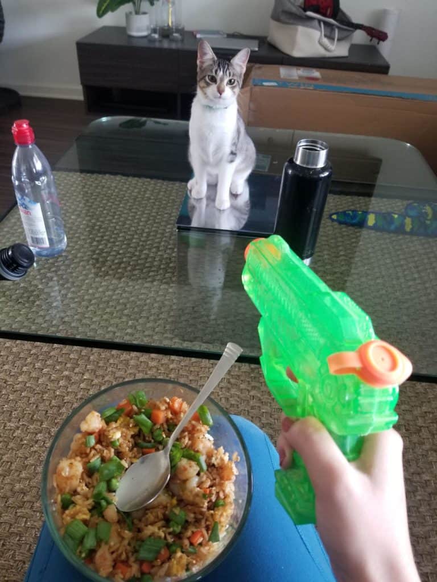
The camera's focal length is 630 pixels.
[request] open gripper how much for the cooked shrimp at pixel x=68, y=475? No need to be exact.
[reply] 23 millimetres wide.
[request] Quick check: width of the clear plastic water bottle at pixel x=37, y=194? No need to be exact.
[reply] My estimate is 59 millimetres.
